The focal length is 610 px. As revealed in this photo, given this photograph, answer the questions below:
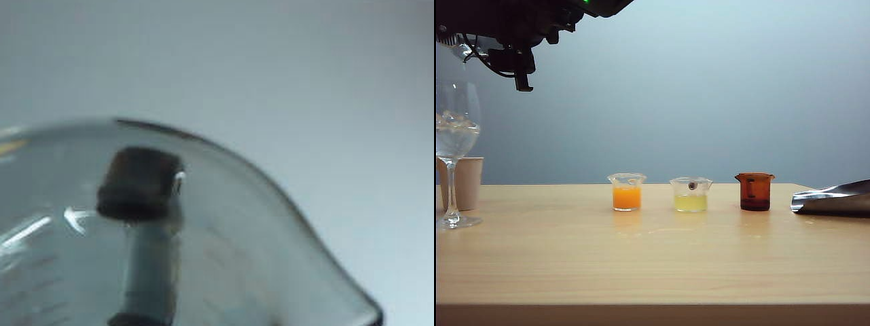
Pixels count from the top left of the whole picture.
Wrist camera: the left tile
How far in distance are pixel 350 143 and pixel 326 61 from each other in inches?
12.99

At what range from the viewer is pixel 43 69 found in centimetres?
198.0

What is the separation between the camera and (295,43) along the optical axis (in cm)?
214.2

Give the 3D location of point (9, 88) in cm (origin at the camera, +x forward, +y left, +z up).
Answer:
(192.1, 67.4, 24.0)

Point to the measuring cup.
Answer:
(92,309)

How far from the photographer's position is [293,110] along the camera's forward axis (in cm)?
199.1

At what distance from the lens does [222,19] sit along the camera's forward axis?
85.64 inches

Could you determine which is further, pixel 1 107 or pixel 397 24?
pixel 397 24

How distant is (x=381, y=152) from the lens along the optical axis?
76.32 inches

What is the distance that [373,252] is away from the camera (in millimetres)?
1758

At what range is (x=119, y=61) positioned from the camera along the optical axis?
2031 mm

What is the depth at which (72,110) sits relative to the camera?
74.95 inches

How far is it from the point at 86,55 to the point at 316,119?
798mm

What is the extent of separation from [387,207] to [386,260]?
0.17 m

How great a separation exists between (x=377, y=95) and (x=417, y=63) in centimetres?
20.7

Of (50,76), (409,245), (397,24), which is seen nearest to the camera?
(409,245)

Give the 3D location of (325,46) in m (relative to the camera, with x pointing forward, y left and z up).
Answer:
(2.148, -0.374, 0.406)
